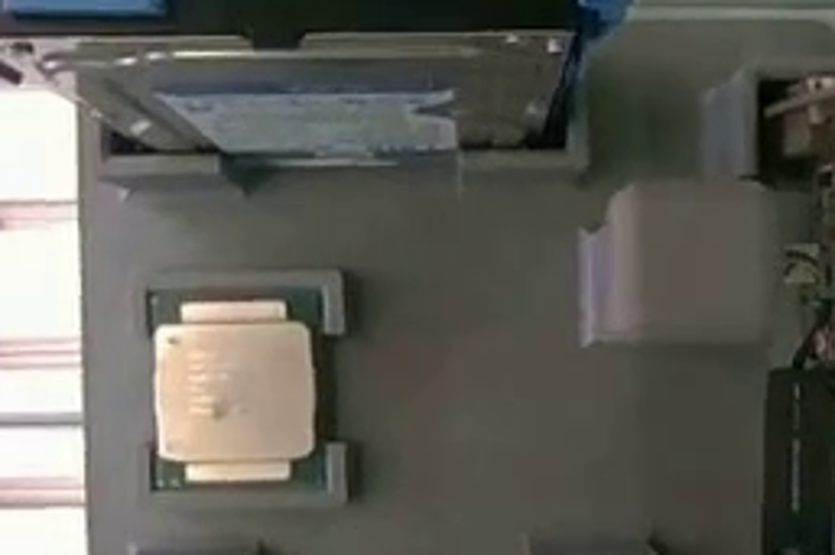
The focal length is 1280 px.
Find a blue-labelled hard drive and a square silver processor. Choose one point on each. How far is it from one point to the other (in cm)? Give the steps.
Blue-labelled hard drive: at (264, 37), depth ≈ 21.4 cm
Square silver processor: at (235, 381), depth ≈ 34.9 cm
Gap in the image plane ≈ 6.9 cm
Depth gap = 34.9 - 21.4 = 13.5 cm
Total distance = √(gap in the image plane² + depth gap²) = √(6.9² + 13.5²) = 15.2 cm
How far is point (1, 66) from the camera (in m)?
0.23
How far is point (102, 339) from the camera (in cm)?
36.2
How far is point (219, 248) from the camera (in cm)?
36.1
